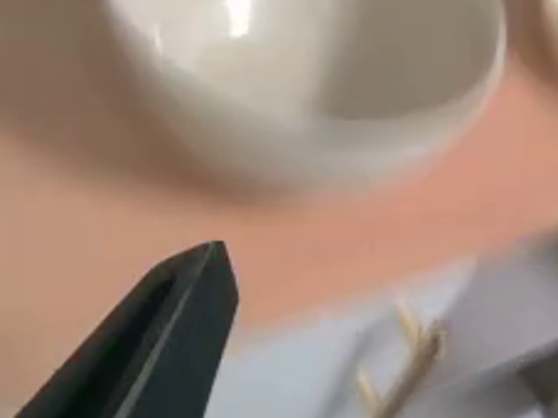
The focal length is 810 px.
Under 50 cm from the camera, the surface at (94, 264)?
Yes
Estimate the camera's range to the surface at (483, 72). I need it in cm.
Around 32.0 cm.
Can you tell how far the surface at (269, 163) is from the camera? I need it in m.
I'd estimate 0.308 m.
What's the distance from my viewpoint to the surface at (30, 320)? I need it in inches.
About 12.0 in.
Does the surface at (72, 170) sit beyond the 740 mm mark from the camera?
No
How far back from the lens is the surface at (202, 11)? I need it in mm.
Around 379 mm.
